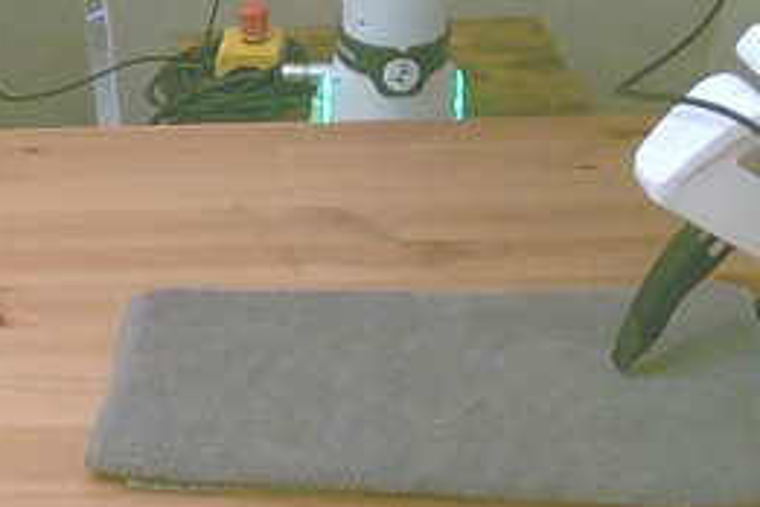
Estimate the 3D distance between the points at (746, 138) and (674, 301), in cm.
10.8
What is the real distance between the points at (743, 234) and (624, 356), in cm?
9.8
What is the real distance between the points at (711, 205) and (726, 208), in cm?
0.9
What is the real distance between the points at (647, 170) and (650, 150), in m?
0.01
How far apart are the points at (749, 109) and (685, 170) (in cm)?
4.3
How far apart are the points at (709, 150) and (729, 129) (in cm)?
1.4
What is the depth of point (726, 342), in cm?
67.2
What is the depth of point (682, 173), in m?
0.58
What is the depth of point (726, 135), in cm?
57.0
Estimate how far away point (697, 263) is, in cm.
62.4
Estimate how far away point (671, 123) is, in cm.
59.9
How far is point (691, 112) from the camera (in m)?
0.59
